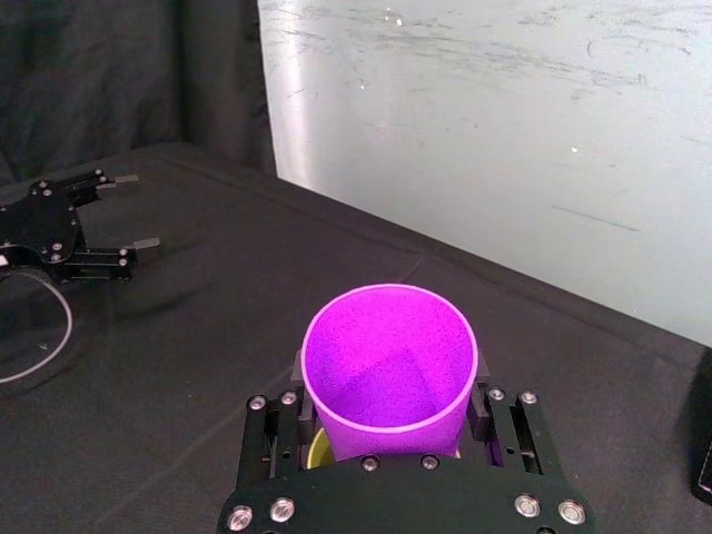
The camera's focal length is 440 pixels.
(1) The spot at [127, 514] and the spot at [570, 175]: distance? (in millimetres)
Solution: About 636 mm
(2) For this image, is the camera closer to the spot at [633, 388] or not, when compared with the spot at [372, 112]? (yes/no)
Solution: Yes
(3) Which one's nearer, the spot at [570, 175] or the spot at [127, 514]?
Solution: The spot at [127, 514]
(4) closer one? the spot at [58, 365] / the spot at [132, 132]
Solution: The spot at [58, 365]
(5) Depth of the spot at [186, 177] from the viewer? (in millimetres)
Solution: About 658 mm
